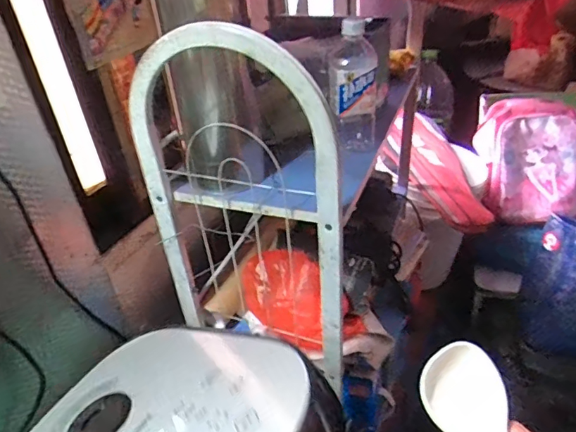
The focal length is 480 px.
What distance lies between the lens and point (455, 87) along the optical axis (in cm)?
230.9

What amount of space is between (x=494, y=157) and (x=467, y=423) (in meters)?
1.36

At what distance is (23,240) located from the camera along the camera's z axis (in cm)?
66.3

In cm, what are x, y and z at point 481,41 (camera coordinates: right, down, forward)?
(93.7, -84.8, 233.2)

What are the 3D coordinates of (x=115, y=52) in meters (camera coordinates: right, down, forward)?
(-0.264, -0.251, 0.738)

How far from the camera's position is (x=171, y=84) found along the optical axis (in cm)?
64.6

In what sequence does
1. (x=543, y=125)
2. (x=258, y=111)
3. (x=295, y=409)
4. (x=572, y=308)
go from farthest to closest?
(x=543, y=125), (x=572, y=308), (x=258, y=111), (x=295, y=409)

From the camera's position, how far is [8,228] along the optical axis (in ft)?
2.12

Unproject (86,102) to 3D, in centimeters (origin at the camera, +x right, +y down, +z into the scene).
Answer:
(-30.9, -17.4, 73.6)

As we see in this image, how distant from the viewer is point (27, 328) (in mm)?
703

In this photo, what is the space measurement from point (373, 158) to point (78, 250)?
49.3 centimetres

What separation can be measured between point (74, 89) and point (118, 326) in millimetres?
412

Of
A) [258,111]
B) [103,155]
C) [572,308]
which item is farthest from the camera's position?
[572,308]

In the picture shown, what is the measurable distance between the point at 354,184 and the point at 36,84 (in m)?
0.50

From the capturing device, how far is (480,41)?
7.657 feet

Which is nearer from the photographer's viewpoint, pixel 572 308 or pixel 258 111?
pixel 258 111

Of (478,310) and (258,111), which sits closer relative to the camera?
(258,111)

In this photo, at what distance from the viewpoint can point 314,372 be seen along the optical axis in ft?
1.34

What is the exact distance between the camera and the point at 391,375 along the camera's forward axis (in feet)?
3.58

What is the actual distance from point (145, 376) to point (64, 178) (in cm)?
36.4

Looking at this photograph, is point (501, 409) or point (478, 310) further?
point (478, 310)

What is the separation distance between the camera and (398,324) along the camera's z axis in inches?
43.26

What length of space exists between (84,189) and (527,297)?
126.9 cm
